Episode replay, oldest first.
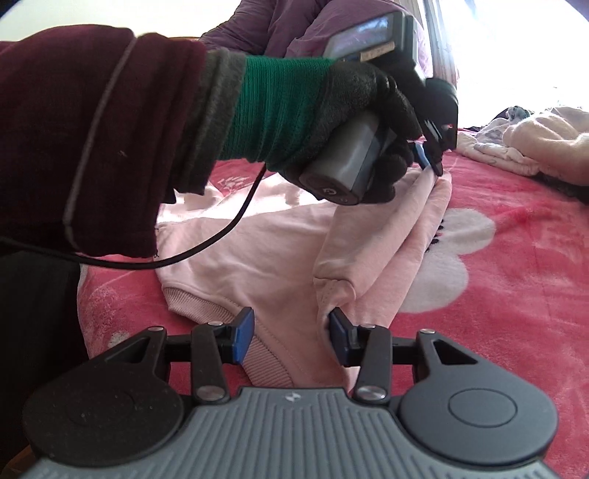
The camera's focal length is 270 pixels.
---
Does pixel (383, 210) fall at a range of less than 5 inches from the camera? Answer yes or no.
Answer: No
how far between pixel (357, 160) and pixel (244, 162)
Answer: 18 inches
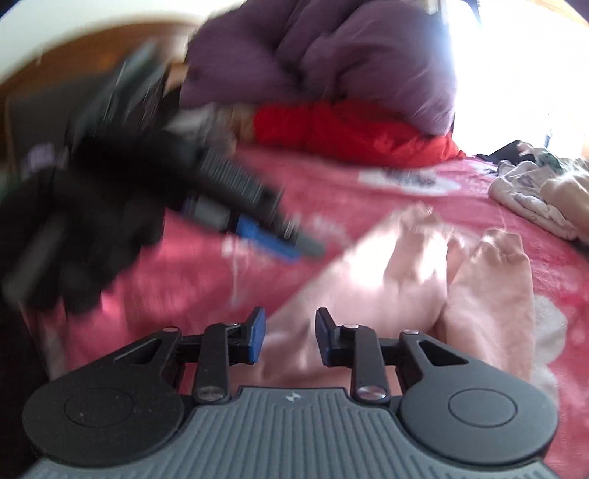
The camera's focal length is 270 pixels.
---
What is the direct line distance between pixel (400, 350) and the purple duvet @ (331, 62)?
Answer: 25 inches
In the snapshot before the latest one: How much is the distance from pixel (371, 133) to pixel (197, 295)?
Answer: 7 inches
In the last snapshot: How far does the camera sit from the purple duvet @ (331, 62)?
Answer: 21 inches
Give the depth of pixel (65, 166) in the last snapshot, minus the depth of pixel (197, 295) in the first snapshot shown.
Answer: -4 inches
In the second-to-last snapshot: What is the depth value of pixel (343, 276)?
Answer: 6 inches
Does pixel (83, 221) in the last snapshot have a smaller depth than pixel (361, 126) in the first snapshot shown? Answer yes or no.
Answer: Yes
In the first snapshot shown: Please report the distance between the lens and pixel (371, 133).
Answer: 6 inches
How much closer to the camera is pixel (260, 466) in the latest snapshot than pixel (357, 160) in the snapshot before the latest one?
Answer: 4 inches
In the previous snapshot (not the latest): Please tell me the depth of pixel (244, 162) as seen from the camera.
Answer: 22 inches
